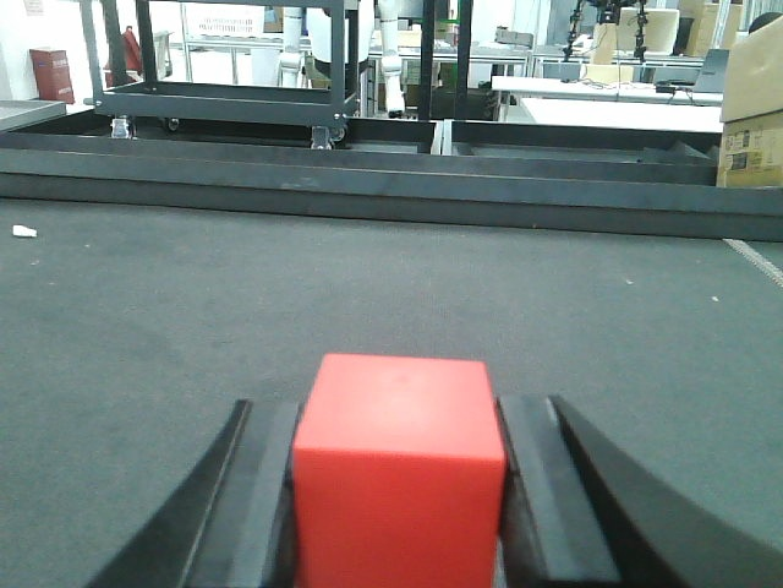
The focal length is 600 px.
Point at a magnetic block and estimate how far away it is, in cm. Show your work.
Pixel: (400, 456)
Edge pixels: (293, 471), (504, 471)
Span in the image = 504 - 293 = 211 px
Real span: about 3.3 cm
Depth = focal length * real span / span in the image = 600 * 3.3 / 211 = 9.4 cm
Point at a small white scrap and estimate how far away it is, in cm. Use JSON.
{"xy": [20, 232], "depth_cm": 82.6}
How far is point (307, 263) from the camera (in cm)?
77.3
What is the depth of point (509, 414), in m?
0.104
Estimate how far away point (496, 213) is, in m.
0.904
